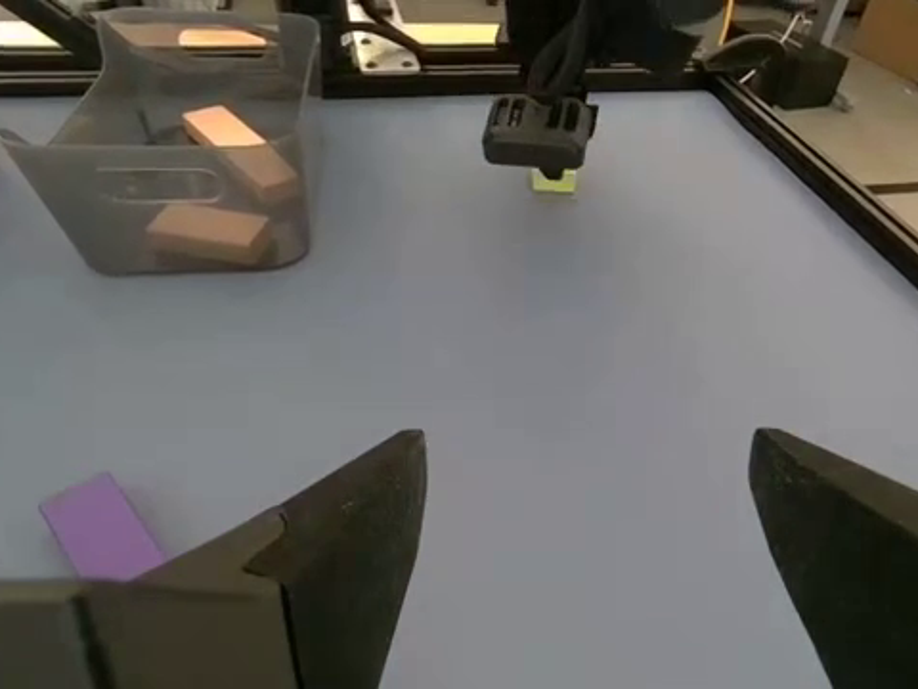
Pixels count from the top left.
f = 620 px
Holding the salmon-orange bar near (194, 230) still, which way must the gripper be shifted, left or right as the camera sees it, to end up at the salmon-orange bar?
left
Rotating the picture 90 degrees counterclockwise, which would sit farther right, the purple block near (109, 546) or the salmon-orange bar?
the purple block
Is it false that the salmon-orange bar sits right of the photo's centre?
yes
Which way, left or right, should a helper shove the purple block near (109, 546), as seen by the camera, so the gap between it and the gripper shrinks?
right
